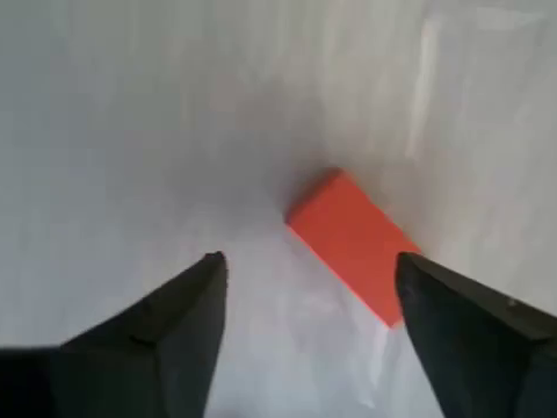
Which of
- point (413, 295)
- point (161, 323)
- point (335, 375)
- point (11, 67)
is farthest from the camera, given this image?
point (335, 375)

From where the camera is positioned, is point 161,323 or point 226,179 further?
point 226,179

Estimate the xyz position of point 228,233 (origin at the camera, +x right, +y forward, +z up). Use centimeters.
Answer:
(-2.1, 15.5, -1.0)

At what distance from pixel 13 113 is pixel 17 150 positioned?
14 mm

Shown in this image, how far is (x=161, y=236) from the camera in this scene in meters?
0.15

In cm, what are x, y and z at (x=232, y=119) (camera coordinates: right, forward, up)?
(-1.8, 14.6, 3.5)

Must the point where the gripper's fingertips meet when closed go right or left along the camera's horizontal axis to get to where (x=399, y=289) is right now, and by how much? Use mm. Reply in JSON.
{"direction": "right", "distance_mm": 24}

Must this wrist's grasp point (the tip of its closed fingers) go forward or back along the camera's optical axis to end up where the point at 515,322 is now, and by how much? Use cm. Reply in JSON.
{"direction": "back", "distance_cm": 4.4}

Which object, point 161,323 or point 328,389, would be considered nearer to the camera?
point 161,323

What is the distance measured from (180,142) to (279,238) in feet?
0.18

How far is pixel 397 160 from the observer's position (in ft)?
0.49

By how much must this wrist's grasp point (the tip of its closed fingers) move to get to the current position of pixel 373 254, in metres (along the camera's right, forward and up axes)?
(0.026, 0.031, 0.002)

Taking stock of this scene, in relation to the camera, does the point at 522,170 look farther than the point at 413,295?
Yes

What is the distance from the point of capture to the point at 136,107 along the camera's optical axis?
14.5 centimetres

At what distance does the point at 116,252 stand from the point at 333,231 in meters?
0.09

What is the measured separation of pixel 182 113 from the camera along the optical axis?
0.15 metres

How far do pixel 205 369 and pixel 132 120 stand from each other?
0.10 metres

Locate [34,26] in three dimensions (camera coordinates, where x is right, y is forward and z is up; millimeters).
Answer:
(-92, 139, 69)

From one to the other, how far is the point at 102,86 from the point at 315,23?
0.08 m

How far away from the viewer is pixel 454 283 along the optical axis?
0.08 meters

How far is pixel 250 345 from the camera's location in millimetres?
164

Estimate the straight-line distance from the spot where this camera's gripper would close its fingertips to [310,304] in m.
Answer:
0.06

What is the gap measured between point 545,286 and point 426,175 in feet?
0.23

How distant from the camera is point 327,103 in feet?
0.48

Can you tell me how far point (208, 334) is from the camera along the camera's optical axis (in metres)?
0.09

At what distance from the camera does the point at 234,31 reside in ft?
0.46

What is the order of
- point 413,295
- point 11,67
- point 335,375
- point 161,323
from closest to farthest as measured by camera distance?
point 161,323 < point 413,295 < point 11,67 < point 335,375
